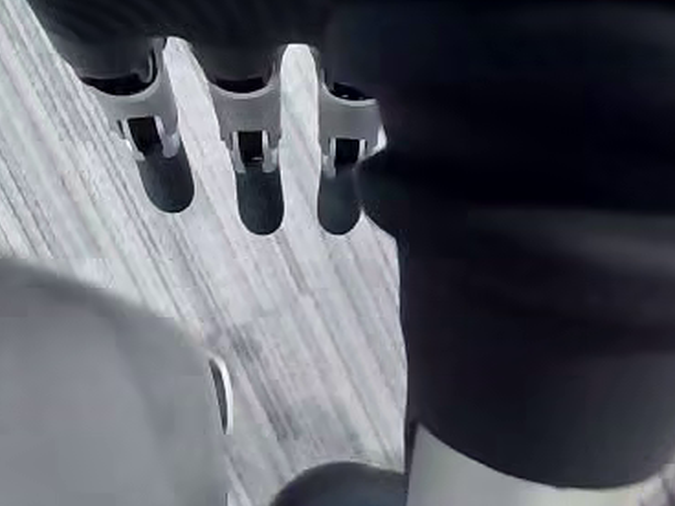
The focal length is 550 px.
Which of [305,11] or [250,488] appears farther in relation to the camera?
[250,488]

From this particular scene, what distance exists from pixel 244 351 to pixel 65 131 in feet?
0.83

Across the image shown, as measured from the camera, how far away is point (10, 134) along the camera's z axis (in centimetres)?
50.3

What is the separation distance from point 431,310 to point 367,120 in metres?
0.07

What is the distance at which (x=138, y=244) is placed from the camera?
0.52 metres

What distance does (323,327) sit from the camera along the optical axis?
561mm

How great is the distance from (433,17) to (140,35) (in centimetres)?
5.9

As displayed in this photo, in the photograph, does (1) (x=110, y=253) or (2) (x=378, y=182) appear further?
(1) (x=110, y=253)

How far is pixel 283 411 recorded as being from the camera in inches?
21.02

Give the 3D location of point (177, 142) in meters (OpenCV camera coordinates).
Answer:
(-0.044, -0.030, 0.160)

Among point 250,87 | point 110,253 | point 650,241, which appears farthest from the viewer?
point 110,253

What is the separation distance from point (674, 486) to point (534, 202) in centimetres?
79.2

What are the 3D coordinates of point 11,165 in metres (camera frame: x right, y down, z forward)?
(-0.278, -0.073, 0.499)

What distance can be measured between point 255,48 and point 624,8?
0.194 feet

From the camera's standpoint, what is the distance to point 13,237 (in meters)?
0.49

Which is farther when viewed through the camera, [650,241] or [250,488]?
[250,488]

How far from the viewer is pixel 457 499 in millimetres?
76

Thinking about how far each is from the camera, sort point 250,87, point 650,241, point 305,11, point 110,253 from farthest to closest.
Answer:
1. point 110,253
2. point 250,87
3. point 305,11
4. point 650,241

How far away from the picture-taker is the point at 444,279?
0.07m

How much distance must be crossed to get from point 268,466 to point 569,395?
1.650ft

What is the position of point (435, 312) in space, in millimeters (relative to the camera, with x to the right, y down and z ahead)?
(12, 8, 68)

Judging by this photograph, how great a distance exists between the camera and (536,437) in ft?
0.22

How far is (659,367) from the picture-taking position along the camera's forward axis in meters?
0.06
